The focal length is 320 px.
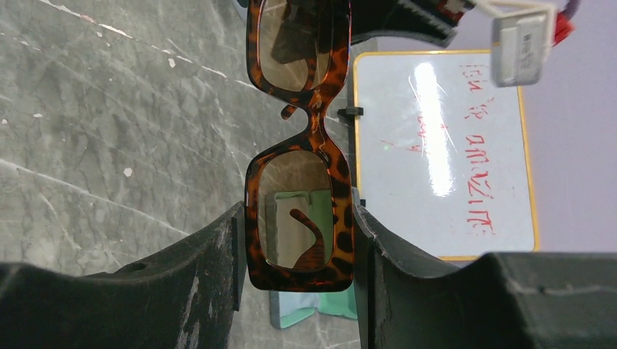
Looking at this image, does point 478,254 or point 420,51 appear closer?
point 478,254

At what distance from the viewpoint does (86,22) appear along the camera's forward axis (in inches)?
9.60

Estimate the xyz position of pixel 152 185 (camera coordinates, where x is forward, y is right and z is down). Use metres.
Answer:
(0.274, -0.141, 0.011)

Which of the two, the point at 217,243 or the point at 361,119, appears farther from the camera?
the point at 361,119

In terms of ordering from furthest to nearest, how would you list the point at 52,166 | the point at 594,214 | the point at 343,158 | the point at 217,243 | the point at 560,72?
the point at 560,72 > the point at 594,214 > the point at 52,166 > the point at 343,158 > the point at 217,243

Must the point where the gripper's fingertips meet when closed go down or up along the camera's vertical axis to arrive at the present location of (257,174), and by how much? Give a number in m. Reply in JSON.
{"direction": "up", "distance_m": 0.018}

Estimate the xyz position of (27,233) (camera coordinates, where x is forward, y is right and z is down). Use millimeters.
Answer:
(206, -189, 40)

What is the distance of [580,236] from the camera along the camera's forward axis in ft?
1.507

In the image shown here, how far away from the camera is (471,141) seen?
51.3 centimetres

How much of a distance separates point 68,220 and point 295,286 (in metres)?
0.195

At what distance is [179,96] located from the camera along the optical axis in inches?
11.87

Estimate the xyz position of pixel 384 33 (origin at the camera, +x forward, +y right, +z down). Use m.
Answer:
(0.188, 0.042, -0.083)

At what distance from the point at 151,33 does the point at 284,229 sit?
0.255 m

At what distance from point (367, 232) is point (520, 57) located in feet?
0.574

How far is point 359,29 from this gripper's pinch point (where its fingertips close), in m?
0.122

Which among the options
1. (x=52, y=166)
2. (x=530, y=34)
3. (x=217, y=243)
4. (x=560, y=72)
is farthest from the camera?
(x=560, y=72)

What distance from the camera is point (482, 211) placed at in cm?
49.5

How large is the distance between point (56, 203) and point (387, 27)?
25.1 cm

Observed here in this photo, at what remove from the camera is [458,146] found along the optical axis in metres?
0.513

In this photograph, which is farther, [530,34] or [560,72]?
[560,72]

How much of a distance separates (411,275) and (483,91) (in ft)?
1.825

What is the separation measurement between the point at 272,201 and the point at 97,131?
0.636ft

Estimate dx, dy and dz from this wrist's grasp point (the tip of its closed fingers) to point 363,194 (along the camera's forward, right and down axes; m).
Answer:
(0.360, 0.085, 0.016)

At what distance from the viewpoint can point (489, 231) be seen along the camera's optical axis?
490mm

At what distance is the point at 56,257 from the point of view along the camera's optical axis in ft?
0.710

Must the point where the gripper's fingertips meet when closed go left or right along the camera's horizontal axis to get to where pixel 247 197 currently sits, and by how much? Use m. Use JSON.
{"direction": "left", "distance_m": 0.022}

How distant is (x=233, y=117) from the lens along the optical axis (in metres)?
0.353
